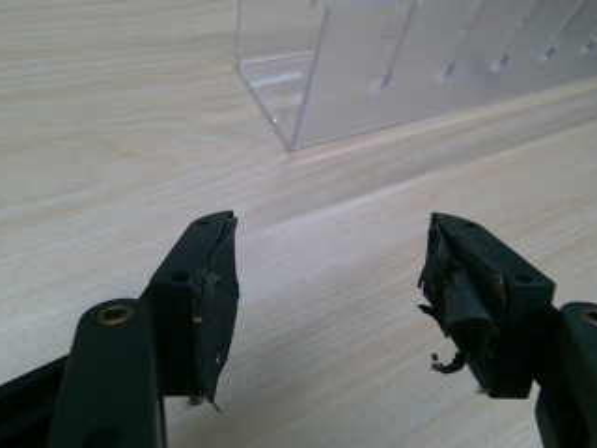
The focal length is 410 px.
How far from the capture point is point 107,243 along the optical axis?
0.146m

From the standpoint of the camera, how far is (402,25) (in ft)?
0.515

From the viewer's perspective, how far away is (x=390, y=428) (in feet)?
0.426

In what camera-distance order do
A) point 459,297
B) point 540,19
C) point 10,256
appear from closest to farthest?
point 459,297 → point 10,256 → point 540,19

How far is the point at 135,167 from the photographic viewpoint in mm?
166

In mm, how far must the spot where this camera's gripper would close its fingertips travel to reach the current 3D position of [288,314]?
42

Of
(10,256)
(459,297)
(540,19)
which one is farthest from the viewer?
(540,19)

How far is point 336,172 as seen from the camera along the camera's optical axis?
18.7 cm

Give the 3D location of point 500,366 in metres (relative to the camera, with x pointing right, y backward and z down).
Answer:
(0.038, -0.075, 0.027)

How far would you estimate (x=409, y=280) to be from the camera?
0.532 ft

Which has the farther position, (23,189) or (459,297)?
(23,189)

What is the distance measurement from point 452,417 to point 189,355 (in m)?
0.103

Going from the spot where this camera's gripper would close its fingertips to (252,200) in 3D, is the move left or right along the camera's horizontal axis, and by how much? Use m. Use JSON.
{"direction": "left", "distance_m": 0.029}

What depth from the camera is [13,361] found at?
0.391ft

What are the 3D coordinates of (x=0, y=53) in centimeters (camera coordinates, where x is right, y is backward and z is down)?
(-13.9, -18.7, -8.0)

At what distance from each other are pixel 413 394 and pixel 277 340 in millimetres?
50

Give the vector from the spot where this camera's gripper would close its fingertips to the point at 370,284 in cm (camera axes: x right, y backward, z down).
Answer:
(1.8, -4.4, 1.6)

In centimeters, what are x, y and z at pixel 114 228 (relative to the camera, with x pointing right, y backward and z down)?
(-6.8, -14.9, 0.2)

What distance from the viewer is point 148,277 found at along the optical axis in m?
0.141

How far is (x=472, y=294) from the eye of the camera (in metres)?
0.082

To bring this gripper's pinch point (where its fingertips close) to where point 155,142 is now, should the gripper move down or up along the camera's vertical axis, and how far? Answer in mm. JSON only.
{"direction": "up", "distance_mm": 43}

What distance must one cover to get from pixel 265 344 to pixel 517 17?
6.97 inches

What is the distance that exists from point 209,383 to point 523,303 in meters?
0.060

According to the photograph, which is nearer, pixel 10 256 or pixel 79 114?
pixel 10 256

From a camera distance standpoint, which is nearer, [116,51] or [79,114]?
[79,114]

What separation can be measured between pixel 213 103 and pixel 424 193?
0.360 ft

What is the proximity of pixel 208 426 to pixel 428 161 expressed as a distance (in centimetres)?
15.5
